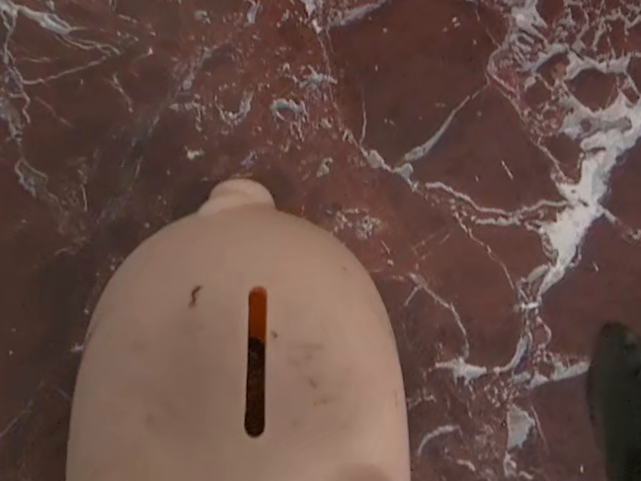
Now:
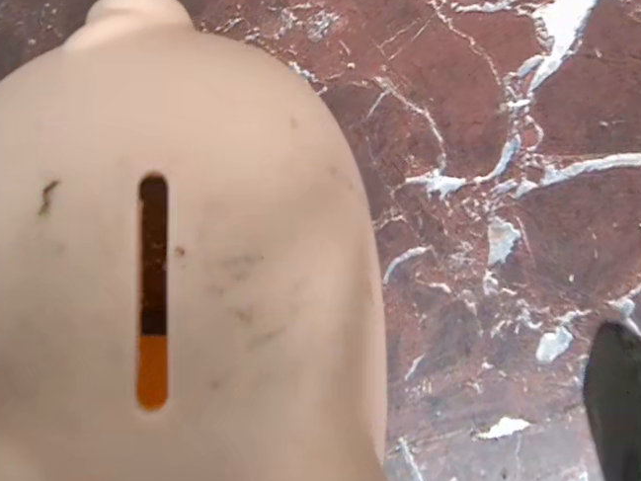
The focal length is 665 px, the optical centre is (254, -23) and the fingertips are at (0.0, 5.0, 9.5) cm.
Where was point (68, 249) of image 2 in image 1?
[206, 327]
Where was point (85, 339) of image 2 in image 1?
[214, 385]
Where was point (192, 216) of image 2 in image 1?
[281, 315]
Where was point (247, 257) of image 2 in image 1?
[315, 345]
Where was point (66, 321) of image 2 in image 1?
[203, 373]
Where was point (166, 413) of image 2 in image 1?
[263, 438]
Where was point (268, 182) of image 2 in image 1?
[329, 302]
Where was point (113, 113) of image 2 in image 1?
[233, 249]
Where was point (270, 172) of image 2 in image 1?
[330, 296]
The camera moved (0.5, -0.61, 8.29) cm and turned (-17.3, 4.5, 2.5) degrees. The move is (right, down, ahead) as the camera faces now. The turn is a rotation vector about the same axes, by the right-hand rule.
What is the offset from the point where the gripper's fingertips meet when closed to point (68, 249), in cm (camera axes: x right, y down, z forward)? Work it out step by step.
In image 1: (206, 327)
Lens distortion: small, but non-square pixels can throw off triangulation
Depth ≈ 10.8 cm
Right of the camera ≈ -3.0 cm
Down from the camera ≈ 4.1 cm
From the fingertips = (right, down, depth) - fingertips = (-3.0, 4.1, 10.8) - (0.0, 5.0, 9.5) = (-3.0, -0.9, 1.3) cm
If I closed now, would that point be between the fingertips? no
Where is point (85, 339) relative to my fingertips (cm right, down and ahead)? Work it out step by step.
In image 1: (214, 385)
Lens distortion: small, but non-square pixels can throw off triangulation
Depth ≈ 10.2 cm
Right of the camera ≈ -2.6 cm
Down from the camera ≈ 5.2 cm
From the fingertips = (right, down, depth) - fingertips = (-2.6, 5.2, 10.2) - (0.0, 5.0, 9.5) = (-2.6, 0.2, 0.7) cm
If I closed now, would that point be between the fingertips? maybe
